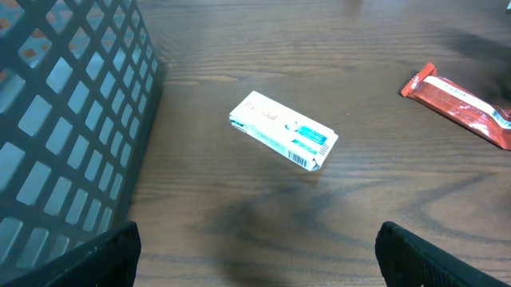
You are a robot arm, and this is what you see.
Relative to the grey basket at [81, 87], which way is the white carton at [299, 138] in the photo: right or left? right
Estimate the width of the white carton at [299, 138]: is it above 0.1 metres? Return a boolean. false
The white carton at [299, 138] is the goal: which vertical direction on screen gets the grey basket at [81, 87] there? down
To reach where the grey basket at [81, 87] sits, must the white carton at [299, 138] move closer to the camera or farther from the camera? closer
